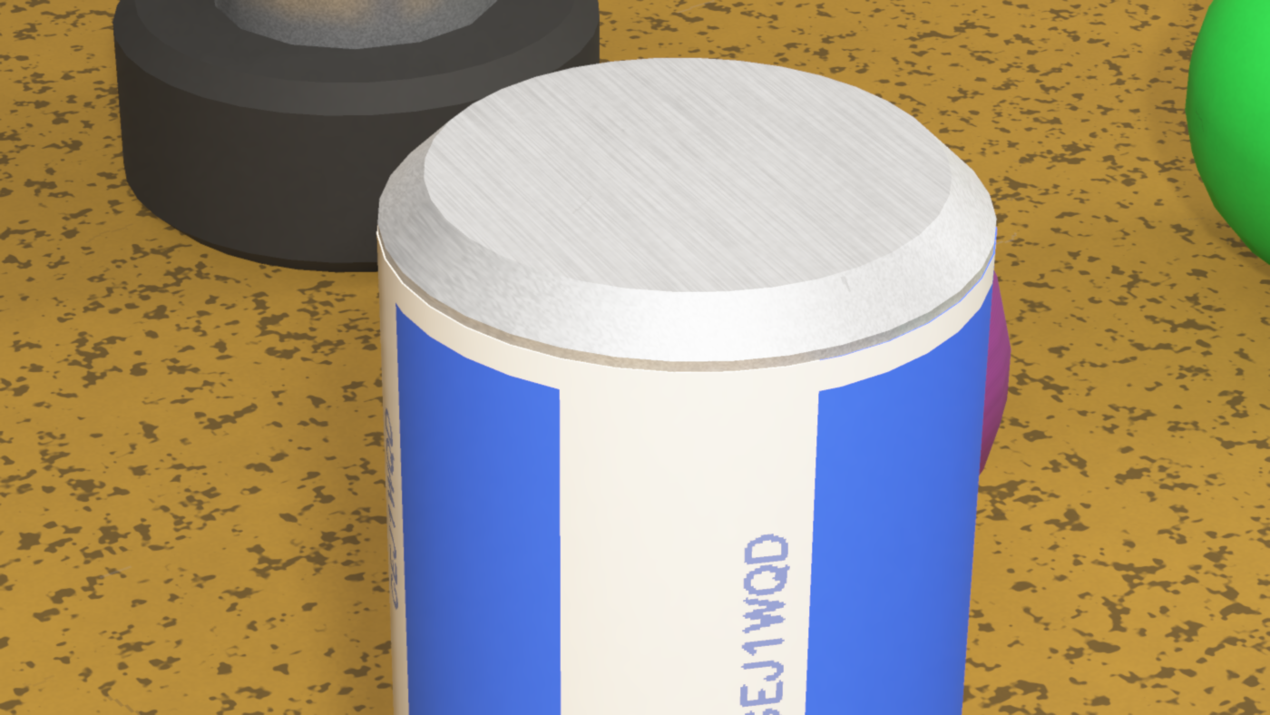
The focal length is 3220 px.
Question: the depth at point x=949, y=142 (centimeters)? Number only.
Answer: 58.7

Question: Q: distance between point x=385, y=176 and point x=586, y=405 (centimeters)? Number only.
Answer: 27.6

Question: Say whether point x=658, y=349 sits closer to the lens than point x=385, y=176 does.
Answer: yes

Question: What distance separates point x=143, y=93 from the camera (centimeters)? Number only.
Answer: 54.0

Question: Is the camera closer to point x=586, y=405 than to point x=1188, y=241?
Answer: yes

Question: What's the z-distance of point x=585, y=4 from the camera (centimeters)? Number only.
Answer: 55.6

